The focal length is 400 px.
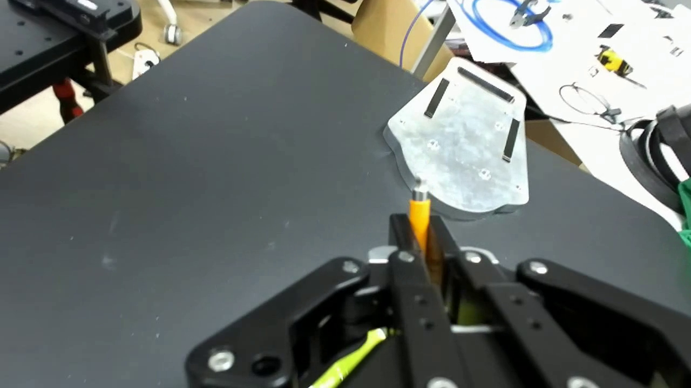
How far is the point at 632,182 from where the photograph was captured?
642 mm

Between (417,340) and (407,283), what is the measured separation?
2.5 cm

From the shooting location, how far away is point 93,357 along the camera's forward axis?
27.3 centimetres

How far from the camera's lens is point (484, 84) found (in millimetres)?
585

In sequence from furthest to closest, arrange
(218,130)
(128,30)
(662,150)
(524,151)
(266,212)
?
(662,150)
(524,151)
(128,30)
(218,130)
(266,212)

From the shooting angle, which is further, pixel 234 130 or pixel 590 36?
pixel 590 36

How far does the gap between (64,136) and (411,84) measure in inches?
16.19

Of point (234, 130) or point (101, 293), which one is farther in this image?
point (234, 130)

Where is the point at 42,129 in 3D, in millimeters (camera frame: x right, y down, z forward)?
(-815, -180, 1061)

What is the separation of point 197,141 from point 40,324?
0.20 m

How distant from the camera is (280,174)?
1.329ft

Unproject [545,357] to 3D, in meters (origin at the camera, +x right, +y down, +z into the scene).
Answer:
(0.038, 0.031, 0.076)

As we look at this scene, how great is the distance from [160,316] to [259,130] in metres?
0.21

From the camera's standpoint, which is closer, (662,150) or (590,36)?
(662,150)

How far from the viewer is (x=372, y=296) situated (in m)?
0.12

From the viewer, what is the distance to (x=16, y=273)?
287 millimetres

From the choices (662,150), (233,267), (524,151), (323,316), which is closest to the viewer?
(323,316)

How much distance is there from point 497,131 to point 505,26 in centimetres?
38.9

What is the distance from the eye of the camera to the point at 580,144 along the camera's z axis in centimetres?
67.7

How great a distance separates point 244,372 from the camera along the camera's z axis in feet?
0.27

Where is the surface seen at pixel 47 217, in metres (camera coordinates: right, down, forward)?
(-0.238, 0.017, 0.314)

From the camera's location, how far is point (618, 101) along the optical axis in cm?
73.5

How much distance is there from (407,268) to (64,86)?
0.52m
